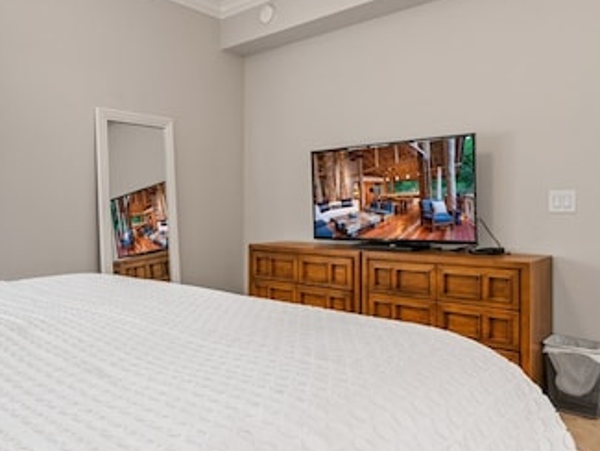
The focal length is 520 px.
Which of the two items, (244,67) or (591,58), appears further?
(244,67)

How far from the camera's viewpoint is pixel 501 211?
335 centimetres

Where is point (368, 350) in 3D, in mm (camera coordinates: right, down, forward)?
(133, 261, 1128)

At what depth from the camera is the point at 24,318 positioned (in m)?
1.28

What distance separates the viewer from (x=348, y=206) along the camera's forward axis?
3.63 meters

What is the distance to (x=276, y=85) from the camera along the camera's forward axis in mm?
4235

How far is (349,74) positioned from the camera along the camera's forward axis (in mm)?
3868

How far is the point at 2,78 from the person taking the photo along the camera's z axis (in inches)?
108

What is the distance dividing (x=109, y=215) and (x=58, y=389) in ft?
8.50

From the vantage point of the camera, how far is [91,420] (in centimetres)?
70

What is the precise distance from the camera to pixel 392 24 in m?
3.67

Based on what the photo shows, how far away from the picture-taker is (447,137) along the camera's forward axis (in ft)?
10.6

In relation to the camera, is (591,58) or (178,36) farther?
(178,36)

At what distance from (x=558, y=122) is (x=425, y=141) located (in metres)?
0.69

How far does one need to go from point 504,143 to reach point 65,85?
270cm

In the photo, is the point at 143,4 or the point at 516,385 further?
the point at 143,4

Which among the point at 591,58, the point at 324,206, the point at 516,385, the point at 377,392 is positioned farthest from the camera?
the point at 324,206

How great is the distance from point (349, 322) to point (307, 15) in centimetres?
287

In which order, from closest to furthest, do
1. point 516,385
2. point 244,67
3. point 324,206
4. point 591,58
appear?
1. point 516,385
2. point 591,58
3. point 324,206
4. point 244,67

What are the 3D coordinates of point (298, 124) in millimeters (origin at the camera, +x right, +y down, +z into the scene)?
(-42, -793, 4120)

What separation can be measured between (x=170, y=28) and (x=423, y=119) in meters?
1.92

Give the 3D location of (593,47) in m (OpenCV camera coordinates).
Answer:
(1.52, -0.95, 3.07)

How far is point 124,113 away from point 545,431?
3023 millimetres
